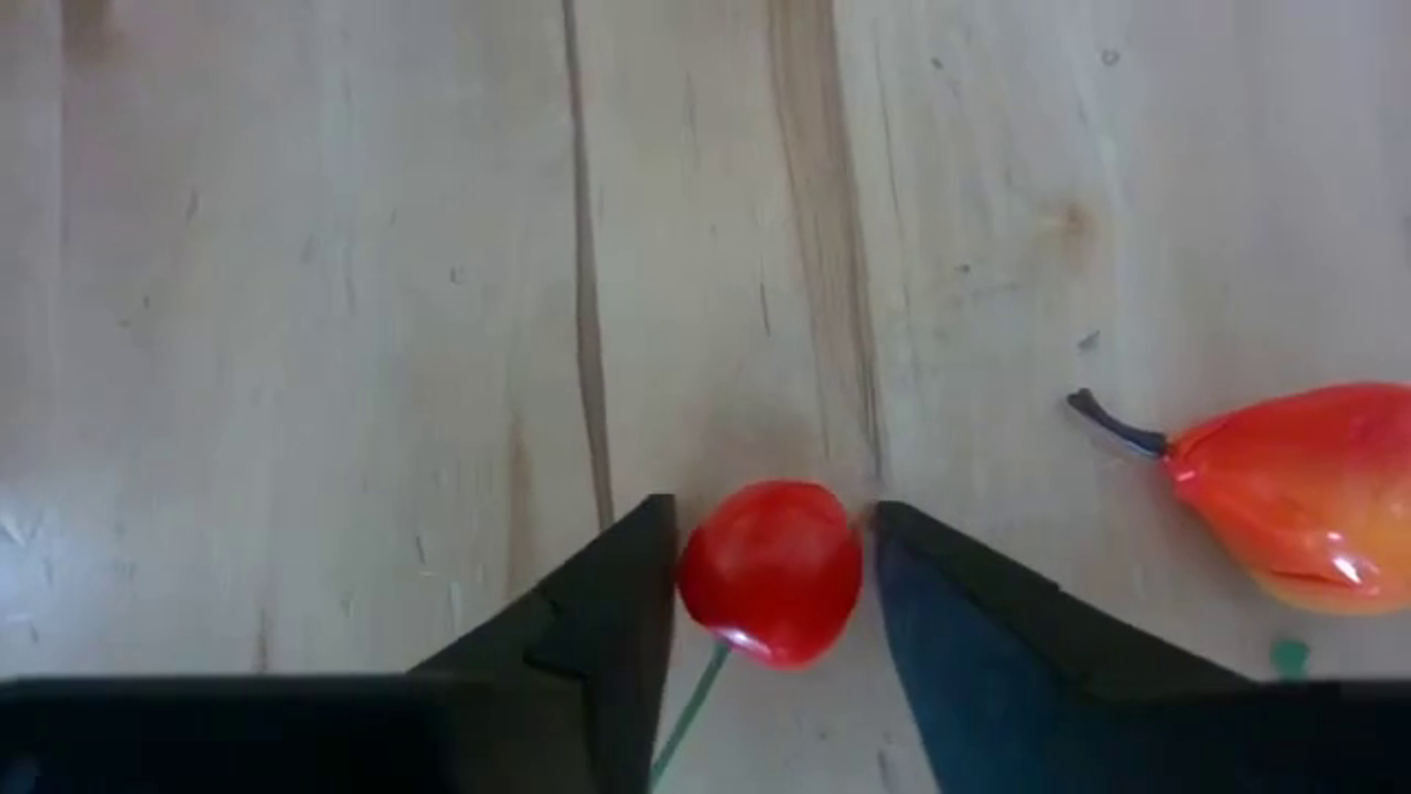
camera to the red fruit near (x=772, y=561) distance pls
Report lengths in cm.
8.6 centimeters
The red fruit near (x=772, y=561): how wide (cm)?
2.2 centimeters
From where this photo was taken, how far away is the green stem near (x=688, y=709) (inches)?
4.0 inches
